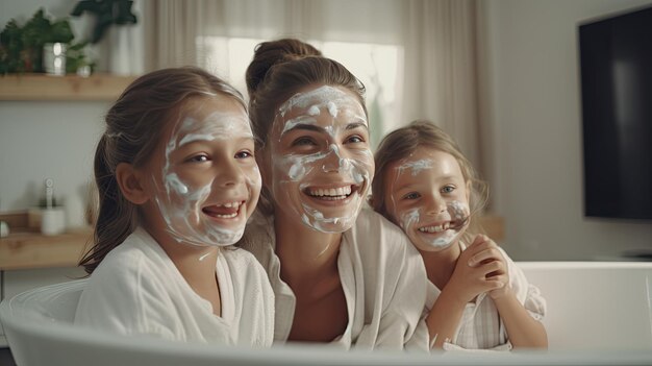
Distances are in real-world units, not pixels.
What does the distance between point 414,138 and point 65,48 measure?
238 centimetres

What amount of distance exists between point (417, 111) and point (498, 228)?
0.87 m

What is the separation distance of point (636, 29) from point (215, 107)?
9.77 ft

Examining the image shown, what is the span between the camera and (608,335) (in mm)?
1260

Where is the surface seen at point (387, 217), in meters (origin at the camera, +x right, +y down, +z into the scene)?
(0.09, 0.05, 1.02)

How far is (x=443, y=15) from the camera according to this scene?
420 centimetres

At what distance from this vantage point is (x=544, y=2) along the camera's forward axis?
3979mm

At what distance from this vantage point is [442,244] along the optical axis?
981 millimetres

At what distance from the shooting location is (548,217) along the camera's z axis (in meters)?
3.98

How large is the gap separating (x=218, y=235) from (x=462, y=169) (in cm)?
44

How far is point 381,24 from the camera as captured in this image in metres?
4.10

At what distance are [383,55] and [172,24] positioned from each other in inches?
48.2

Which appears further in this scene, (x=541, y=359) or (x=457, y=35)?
(x=457, y=35)

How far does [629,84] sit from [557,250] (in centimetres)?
104

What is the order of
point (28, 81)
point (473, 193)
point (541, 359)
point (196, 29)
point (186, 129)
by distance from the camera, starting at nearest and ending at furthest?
point (541, 359)
point (186, 129)
point (473, 193)
point (28, 81)
point (196, 29)

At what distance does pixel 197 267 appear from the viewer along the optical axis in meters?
0.77

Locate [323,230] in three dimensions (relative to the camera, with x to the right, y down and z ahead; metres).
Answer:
(0.00, 0.06, 0.86)

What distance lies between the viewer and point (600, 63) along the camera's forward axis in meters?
3.47

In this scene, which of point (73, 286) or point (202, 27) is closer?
point (73, 286)

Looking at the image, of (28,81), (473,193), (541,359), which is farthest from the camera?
(28,81)

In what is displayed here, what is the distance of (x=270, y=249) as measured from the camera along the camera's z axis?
90cm

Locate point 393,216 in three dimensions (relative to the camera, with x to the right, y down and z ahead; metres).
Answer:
(0.09, 0.05, 1.00)

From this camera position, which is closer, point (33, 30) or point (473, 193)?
point (473, 193)
